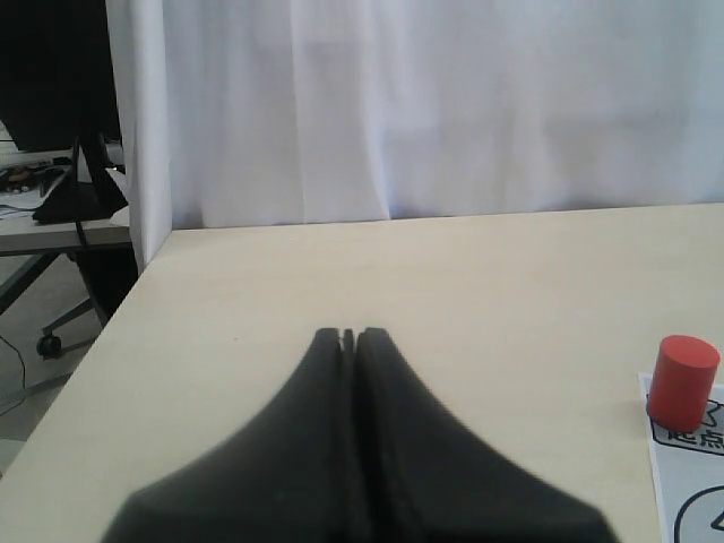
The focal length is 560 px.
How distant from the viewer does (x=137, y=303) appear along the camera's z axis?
57.4 cm

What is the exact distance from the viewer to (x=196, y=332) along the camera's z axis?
1.700 ft

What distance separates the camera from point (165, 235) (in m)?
0.700

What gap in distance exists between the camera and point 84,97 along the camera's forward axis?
80.3 centimetres

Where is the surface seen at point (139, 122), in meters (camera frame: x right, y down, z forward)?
(-0.248, -0.139, 0.632)

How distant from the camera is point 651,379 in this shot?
408 millimetres

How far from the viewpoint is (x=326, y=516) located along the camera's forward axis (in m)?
0.052

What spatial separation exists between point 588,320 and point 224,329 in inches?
12.80

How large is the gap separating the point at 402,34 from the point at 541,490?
23.94 inches

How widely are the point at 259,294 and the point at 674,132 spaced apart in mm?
502

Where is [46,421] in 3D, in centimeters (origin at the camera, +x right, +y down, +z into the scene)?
(-23.9, 13.4, 43.0)

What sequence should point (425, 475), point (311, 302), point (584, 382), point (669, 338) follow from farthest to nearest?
point (311, 302), point (584, 382), point (669, 338), point (425, 475)

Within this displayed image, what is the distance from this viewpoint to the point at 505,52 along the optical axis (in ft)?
2.023

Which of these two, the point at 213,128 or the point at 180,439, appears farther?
the point at 213,128

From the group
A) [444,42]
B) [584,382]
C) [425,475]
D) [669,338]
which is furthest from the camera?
[444,42]

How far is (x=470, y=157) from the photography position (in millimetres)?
669

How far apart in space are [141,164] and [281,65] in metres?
0.198

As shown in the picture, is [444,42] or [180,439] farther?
[444,42]

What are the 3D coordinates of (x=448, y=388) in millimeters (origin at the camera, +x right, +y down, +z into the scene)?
(67, 107, 419)

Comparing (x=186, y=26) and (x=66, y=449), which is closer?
(x=66, y=449)

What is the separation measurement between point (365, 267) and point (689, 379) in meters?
0.328

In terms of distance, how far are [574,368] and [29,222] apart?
2.730 feet

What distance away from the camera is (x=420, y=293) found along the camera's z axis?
546 mm
